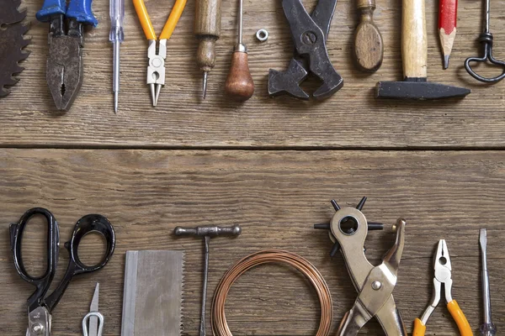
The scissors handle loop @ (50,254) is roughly 4 cm across.
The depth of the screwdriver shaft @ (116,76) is 84 cm.
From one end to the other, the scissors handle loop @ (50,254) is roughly 9 cm.
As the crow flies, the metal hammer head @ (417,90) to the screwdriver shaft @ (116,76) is 27 cm.
